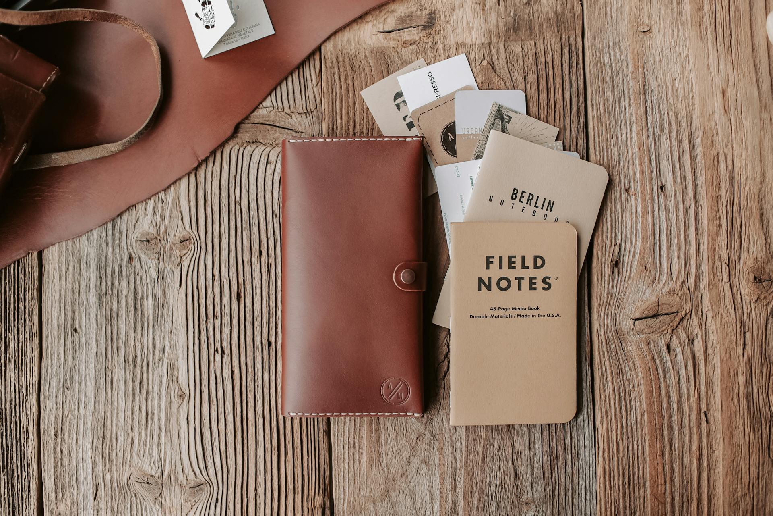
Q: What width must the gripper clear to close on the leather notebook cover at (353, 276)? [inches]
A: 3.9
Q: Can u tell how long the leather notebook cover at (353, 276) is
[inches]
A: 7.5
